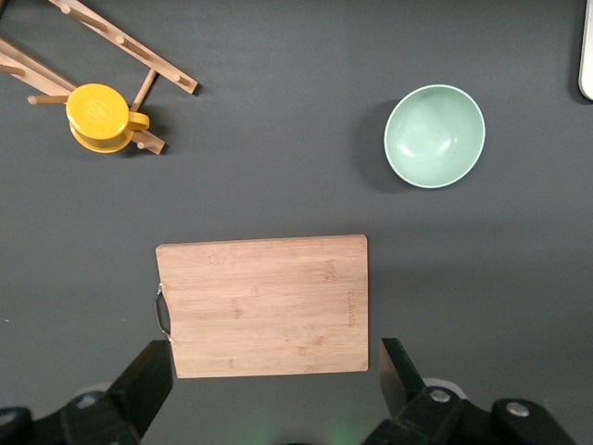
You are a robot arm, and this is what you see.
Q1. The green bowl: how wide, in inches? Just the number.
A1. 5.2

